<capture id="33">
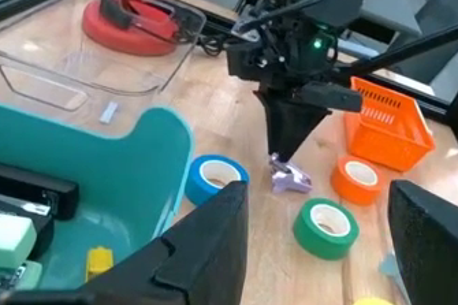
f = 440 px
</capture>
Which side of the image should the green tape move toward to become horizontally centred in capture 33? left
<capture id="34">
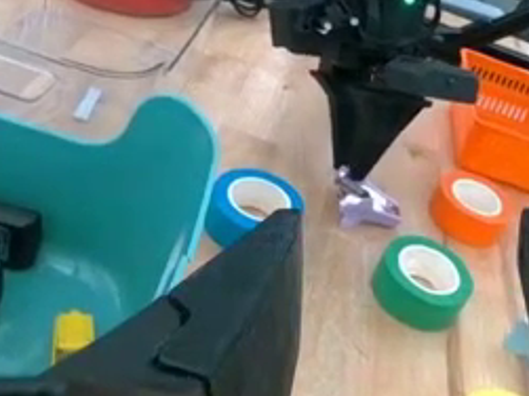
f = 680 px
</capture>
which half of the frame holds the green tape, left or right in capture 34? right
